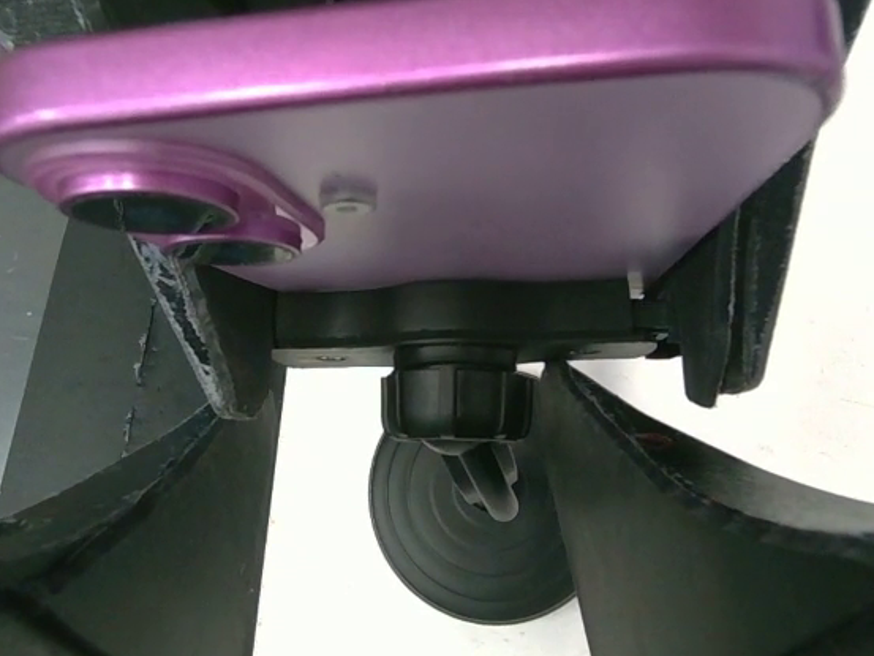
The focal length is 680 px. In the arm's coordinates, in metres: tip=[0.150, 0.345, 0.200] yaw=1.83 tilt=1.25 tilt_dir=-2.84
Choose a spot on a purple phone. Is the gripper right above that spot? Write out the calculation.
Purple phone: pixel (520, 131)
Spot straight below the gripper: (406, 378)
Error right in the picture ~ 0.024 m
Error up in the picture ~ -0.002 m
Picture right, in the arm's axes = (cos(yaw), sin(yaw)) = (cos(1.83), sin(1.83)) = (-0.256, 0.967)
Picture up, in the arm's axes = (-sin(yaw), cos(yaw)) = (-0.967, -0.256)
Move = error right * picture right + error up * picture up = 0.024 * (-0.256, 0.967) + (-0.002) * (-0.967, -0.256) = (-0.004, 0.024) m
New position = tip + move = (0.150, 0.345) + (-0.004, 0.024) = (0.146, 0.369) m
Length of the move = sqrt((-0.004)**2 + 0.024**2) = 0.024 m
Lined up (within 0.02 m)? 0.024 >= 0.02, so no
